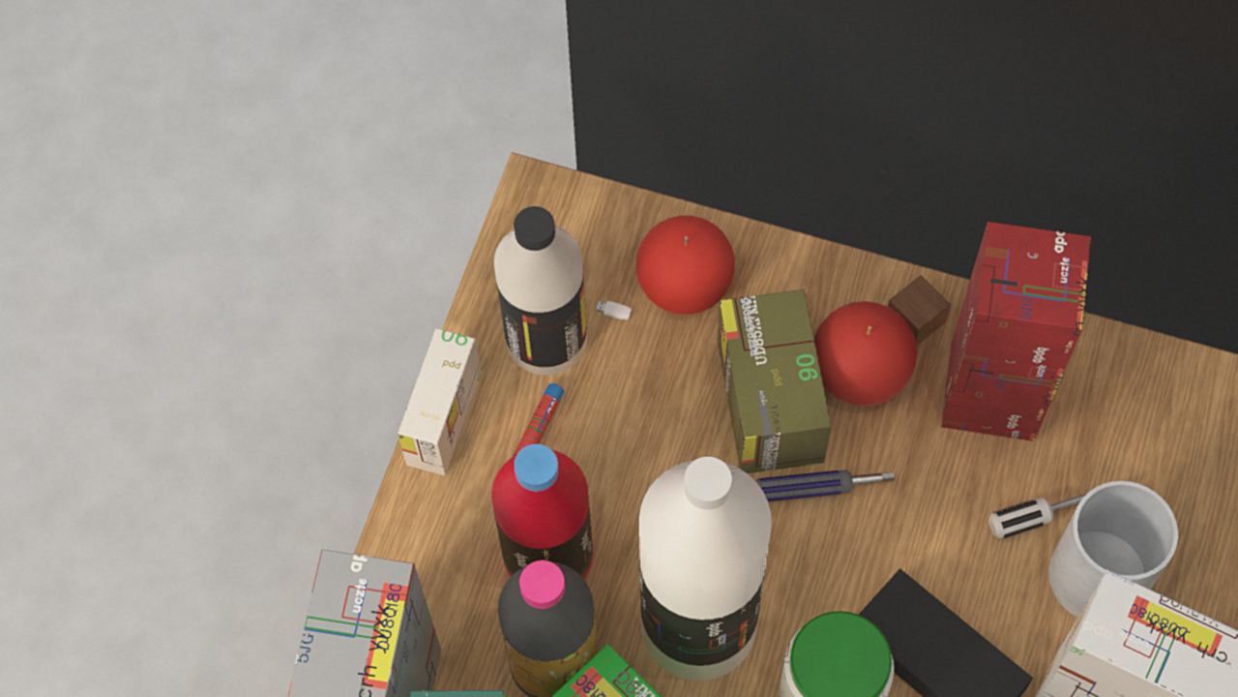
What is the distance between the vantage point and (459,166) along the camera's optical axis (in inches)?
100.76

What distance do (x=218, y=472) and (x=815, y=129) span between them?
0.826 m

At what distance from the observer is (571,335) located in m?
1.694

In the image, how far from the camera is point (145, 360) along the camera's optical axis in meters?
2.462

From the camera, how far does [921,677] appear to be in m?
1.605

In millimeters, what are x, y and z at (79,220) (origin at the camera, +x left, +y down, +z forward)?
(630, -150, 2537)

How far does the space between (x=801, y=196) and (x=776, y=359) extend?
0.469 metres

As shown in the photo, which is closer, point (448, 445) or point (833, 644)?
point (833, 644)

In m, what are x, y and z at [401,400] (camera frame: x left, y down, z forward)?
(0.244, 0.058, 2.437)

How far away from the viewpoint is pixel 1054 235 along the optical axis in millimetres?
1550

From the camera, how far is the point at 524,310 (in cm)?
163.7

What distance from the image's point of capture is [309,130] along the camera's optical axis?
258.2 cm

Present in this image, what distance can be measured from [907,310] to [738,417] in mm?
173

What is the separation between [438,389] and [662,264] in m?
0.202

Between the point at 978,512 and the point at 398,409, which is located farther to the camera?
the point at 398,409

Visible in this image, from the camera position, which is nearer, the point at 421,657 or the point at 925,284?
the point at 421,657

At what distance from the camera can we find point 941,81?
72.62 inches
